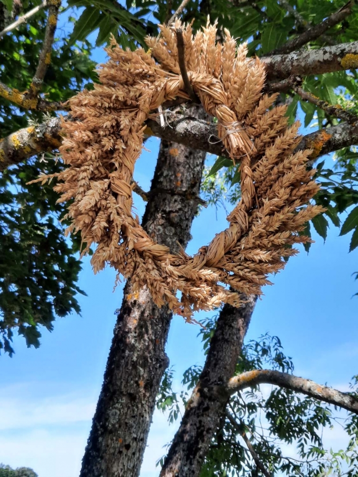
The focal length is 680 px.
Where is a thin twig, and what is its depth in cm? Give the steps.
Position in the image: (183, 67)
Edges: (177, 29), (192, 100)
Size in pixels = √((192 − 177)² + (100 − 29)²) = 73 px
True size ≈ 9.2 cm
Distance = focal length × true size / size in pixels = 680 × 9.2 / 73 = 85.7 cm
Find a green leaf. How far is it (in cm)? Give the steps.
Position in the image: (85, 24)
Edges: (69, 45), (97, 9)
Size in pixels = √((97 − 69)² + (45 − 9)²) = 46 px
True size ≈ 8.3 cm
Distance = focal length × true size / size in pixels = 680 × 8.3 / 46 = 122.7 cm
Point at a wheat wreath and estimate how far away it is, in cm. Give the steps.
Position in the image: (238, 132)
Edges: (112, 39), (240, 302)
Size in pixels = √((240 − 112)² + (302 − 39)²) = 292 px
True size ≈ 35.8 cm
Distance = focal length × true size / size in pixels = 680 × 35.8 / 292 = 83.4 cm
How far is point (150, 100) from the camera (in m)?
0.878
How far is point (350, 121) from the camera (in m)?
0.909
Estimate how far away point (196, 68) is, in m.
0.897
